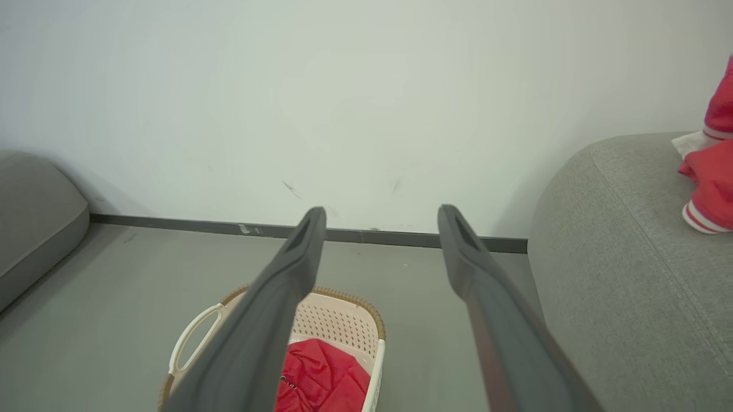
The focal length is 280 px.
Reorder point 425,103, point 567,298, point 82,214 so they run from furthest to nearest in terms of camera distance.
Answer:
point 82,214
point 425,103
point 567,298

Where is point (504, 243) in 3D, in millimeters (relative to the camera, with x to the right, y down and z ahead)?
(304, 88, 624)

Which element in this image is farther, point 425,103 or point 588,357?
point 425,103

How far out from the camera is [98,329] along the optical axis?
0.62 meters

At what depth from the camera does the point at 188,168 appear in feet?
2.28

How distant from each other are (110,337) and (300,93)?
0.68 m

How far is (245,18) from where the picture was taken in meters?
0.43

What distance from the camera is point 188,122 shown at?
59.7 cm

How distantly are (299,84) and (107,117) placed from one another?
52.2cm

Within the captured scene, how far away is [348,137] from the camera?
1.756 ft

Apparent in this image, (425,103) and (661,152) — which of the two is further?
(425,103)

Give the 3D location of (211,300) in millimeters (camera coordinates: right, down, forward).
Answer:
(-364, 225, 652)

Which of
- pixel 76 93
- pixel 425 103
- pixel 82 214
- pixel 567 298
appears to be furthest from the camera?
pixel 82 214

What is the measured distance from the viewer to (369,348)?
0.47m

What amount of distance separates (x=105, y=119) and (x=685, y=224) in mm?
1012

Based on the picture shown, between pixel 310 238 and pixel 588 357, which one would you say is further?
pixel 588 357

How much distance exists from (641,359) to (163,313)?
2.695 ft

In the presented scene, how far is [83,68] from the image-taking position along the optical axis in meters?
0.56

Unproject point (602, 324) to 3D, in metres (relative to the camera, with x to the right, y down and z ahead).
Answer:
(0.227, 0.117, 0.265)

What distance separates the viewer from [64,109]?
2.120 feet

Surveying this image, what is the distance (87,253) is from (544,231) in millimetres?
1218

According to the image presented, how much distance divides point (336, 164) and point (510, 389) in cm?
55.2

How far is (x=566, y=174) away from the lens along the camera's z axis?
385mm
